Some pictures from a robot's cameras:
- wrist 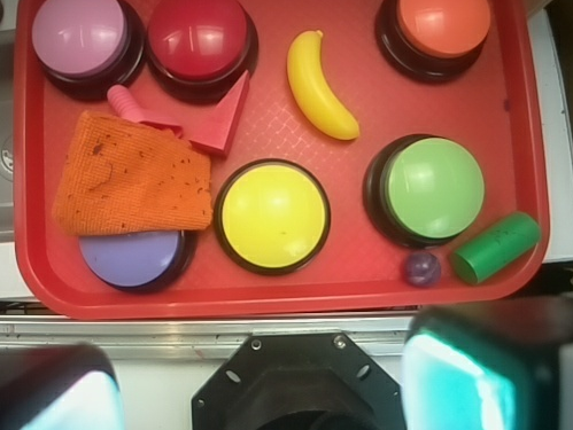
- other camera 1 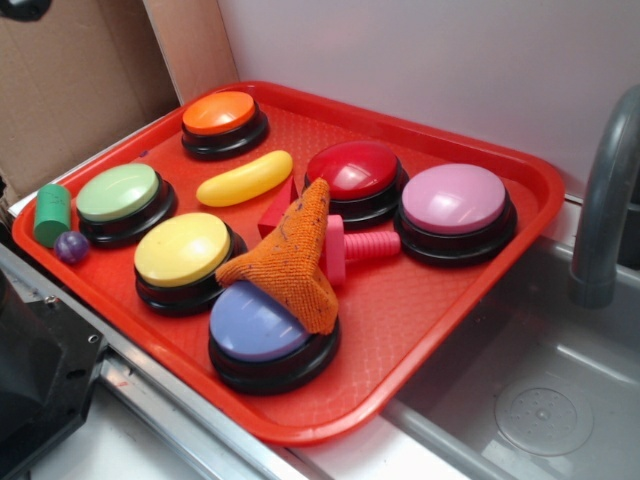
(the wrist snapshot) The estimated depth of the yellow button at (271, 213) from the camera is 260 millimeters.
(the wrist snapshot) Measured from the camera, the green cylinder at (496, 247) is 278 millimeters away.
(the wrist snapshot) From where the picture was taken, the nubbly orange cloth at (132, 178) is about 229 millimeters away.
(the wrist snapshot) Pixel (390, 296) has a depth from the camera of 283 millimeters.
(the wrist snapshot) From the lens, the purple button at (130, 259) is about 256 millimeters away.
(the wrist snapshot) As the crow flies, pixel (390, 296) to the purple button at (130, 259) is 191 millimeters.
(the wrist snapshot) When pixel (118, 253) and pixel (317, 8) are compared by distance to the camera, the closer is pixel (118, 253).
